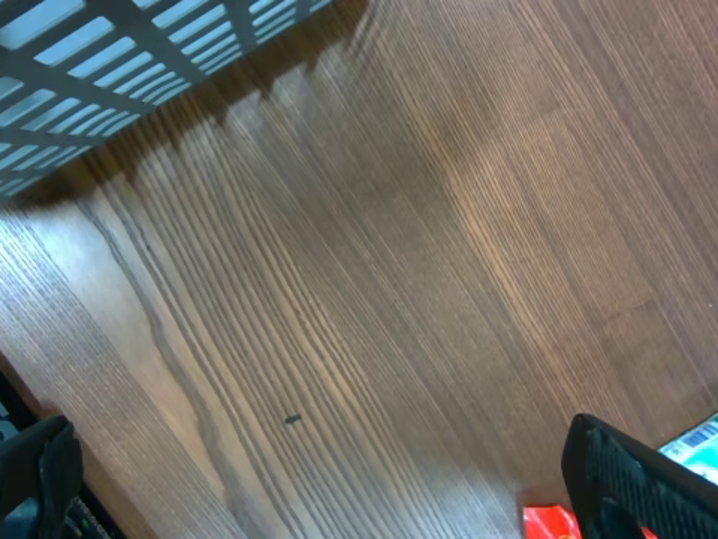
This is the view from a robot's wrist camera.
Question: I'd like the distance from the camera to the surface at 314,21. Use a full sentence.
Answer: Seen from the camera, the surface at 314,21 lies at a depth of 33 centimetres.

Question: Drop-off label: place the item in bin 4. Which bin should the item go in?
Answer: The item should go in bin 4.

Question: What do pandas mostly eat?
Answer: Bamboo

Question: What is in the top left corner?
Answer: A plastic basket

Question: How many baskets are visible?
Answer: One

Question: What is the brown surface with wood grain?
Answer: A wooden tabletop or floor

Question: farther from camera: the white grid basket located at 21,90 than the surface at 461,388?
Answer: no

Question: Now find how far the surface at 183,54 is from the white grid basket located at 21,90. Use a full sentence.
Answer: The white grid basket located at 21,90 and the surface at 183,54 sit about 8 centimetres from each other.

